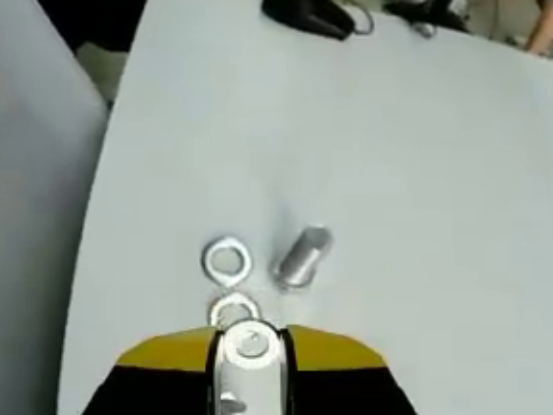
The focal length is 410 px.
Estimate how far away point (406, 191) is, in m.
0.34
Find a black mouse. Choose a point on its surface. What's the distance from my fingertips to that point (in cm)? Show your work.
Where the fingertips would meet: at (268, 314), depth: about 12.8 cm
Black mouse: at (296, 8), depth: about 44.2 cm
Ahead = object depth - fingertip depth = 44.2 - 12.8 = 31.4 cm
Right of the fingertips: about 6.0 cm
Down from the fingertips: about -21.5 cm
Total distance = sqrt(ahead^2 + right^2 + down^2) = sqrt(31.4^2 + 6.0^2 + (-21.5)^2) = 38.5 cm
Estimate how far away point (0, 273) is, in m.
0.23
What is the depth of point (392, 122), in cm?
38.7
